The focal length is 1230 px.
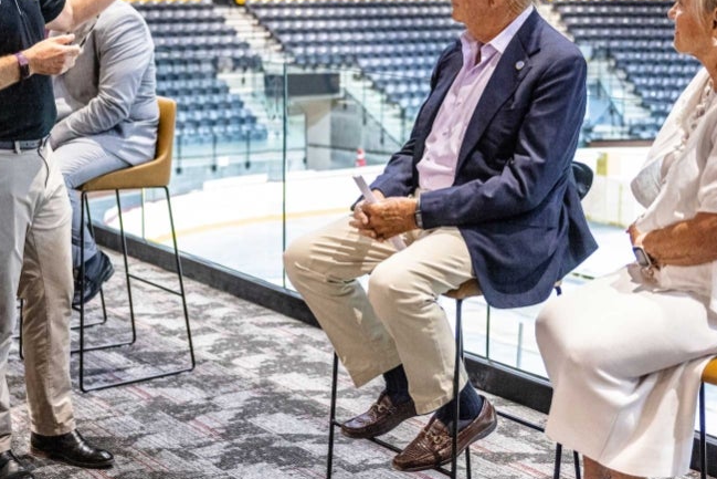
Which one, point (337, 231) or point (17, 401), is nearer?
point (337, 231)

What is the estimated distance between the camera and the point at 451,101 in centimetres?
276

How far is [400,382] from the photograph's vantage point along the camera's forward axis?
9.27 ft

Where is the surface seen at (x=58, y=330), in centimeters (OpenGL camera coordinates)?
(-76, -23, -311)

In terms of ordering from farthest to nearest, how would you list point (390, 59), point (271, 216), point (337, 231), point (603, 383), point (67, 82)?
1. point (390, 59)
2. point (271, 216)
3. point (67, 82)
4. point (337, 231)
5. point (603, 383)

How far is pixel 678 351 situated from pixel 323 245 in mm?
897

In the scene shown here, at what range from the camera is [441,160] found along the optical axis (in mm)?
2752

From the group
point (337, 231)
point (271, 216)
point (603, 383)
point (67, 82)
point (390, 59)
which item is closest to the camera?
point (603, 383)

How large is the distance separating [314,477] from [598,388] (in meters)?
1.16

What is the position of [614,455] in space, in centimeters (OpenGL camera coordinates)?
(44, -37, -215)

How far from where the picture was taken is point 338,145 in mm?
5042

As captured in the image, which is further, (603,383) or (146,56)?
(146,56)

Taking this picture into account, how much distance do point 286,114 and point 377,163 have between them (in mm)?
514

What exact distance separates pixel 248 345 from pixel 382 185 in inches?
62.1

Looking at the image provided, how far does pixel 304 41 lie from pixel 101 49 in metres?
12.4

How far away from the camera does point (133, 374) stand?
3947 millimetres

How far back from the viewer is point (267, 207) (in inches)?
208

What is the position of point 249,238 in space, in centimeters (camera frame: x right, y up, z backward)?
(-49, 1, -549)

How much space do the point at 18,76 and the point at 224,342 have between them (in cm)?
183

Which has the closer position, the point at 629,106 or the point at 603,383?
the point at 603,383

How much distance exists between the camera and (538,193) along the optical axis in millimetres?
2520

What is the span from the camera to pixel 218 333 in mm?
4443

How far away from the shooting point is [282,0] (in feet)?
57.0
